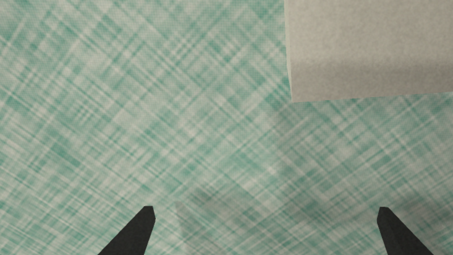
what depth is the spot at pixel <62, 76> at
By my estimate, the spot at pixel <62, 76> is 0.097 m from the camera.
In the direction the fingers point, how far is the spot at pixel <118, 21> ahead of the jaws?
The gripper's remaining advance to be level with the spot at pixel <118, 21> is 0.016 m.
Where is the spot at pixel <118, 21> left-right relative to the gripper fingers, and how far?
Centering the tool tip on the spot at pixel <118, 21> calls for a sideways translation of 0.040 m left.
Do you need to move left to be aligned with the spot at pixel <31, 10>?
Yes
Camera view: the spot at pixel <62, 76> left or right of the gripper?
Relative to the end effector, the spot at pixel <62, 76> falls on the left.
